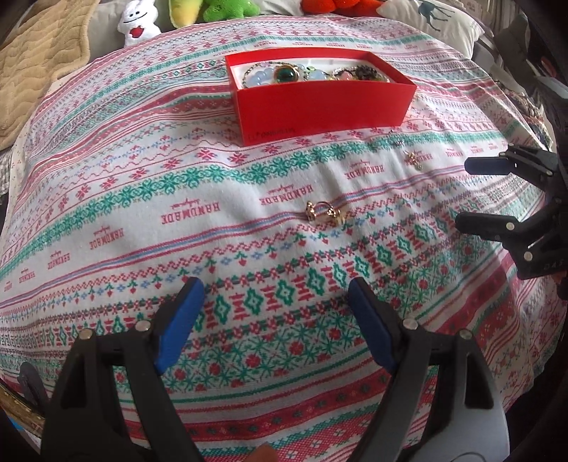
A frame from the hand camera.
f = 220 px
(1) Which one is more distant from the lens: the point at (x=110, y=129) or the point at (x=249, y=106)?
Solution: the point at (x=110, y=129)
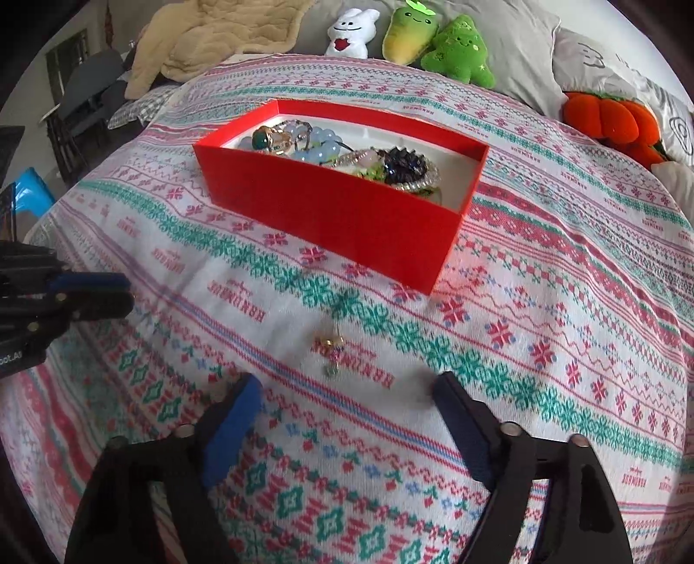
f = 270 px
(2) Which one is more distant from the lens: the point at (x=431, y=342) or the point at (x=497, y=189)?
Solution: the point at (x=497, y=189)
